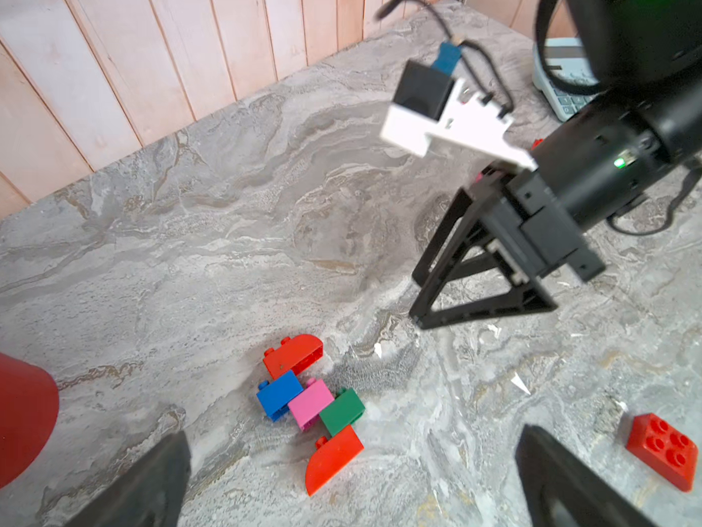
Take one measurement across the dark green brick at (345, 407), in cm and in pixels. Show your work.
Real size ≈ 3.1 cm
Edge pixels: (323, 423), (359, 398)
Apparent size = √((359 - 323)² + (423 - 398)²) = 44 px
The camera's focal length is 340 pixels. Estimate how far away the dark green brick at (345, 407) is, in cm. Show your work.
Depth = focal length × real size / apparent size = 340 × 3.1 / 44 = 24.0 cm
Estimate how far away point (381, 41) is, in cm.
59.1
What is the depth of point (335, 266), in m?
0.359
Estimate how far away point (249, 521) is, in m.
0.247
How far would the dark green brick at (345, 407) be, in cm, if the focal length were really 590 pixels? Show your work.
Depth = focal length × real size / apparent size = 590 × 3.1 / 44 = 41.6 cm
